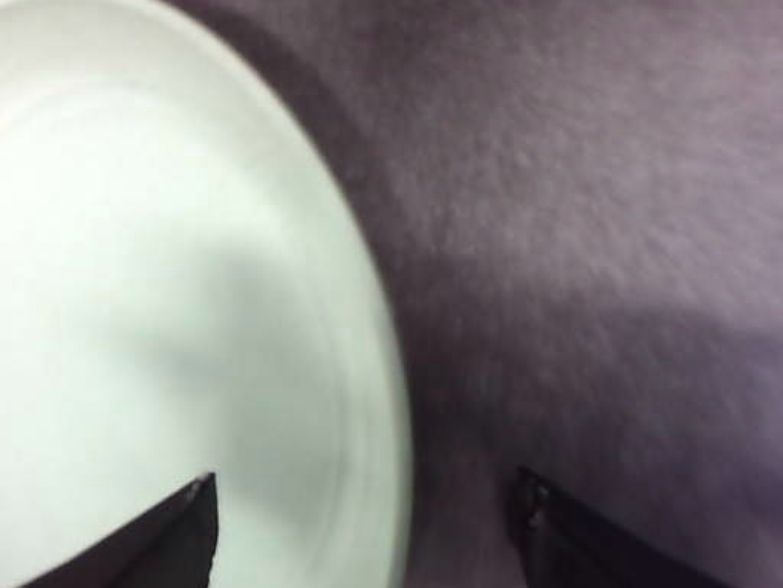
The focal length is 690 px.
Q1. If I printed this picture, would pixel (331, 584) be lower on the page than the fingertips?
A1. yes

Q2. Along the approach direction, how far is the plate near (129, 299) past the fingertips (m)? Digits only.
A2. 0.053

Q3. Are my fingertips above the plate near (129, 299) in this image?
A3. no

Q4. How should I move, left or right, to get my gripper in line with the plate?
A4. left

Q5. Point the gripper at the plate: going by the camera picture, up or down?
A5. up

